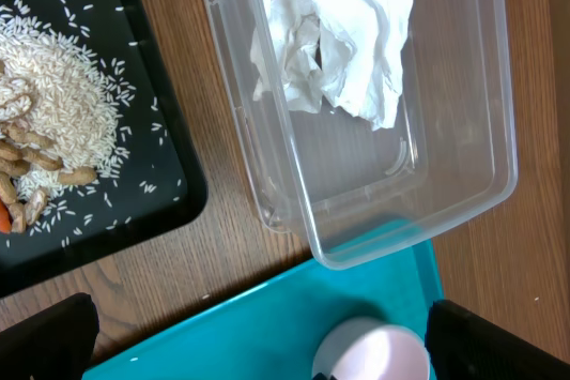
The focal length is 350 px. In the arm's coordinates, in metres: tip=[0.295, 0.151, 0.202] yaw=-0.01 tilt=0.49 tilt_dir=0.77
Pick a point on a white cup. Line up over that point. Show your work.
White cup: pixel (372, 351)
Going straight down, the gripper lands at: (174, 202)
Offset right in the picture ≈ 0.176 m
Offset up in the picture ≈ -0.146 m
Picture right, in the arm's axes = (cos(yaw), sin(yaw)) = (cos(-0.01), sin(-0.01)) = (1.000, -0.010)
Picture up, in the arm's axes = (-sin(yaw), cos(yaw)) = (0.010, 1.000)
Move = offset right * picture right + offset up * picture up = 0.176 * (1.000, -0.010) + (-0.146) * (0.010, 1.000) = (0.175, -0.148) m
Target = tip + move = (0.295, 0.151) + (0.175, -0.148) = (0.470, 0.003) m
Length of the move = sqrt(0.175^2 + (-0.148)^2) = 0.229 m
Lined up already (within 0.02 m)? 0.229 >= 0.02, so no
